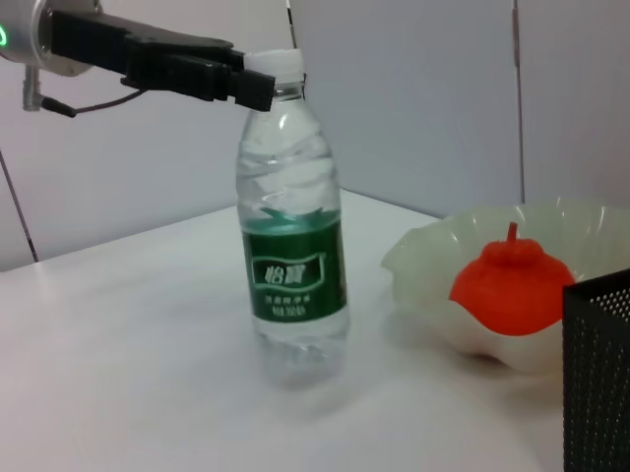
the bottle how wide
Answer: Close to 6.0 cm.
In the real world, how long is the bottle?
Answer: It's about 22.0 cm long.
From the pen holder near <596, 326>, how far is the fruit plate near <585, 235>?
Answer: approx 27.5 cm
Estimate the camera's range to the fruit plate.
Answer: The fruit plate sits about 48.2 cm away.
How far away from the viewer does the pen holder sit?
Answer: The camera is 23.1 cm from the pen holder.
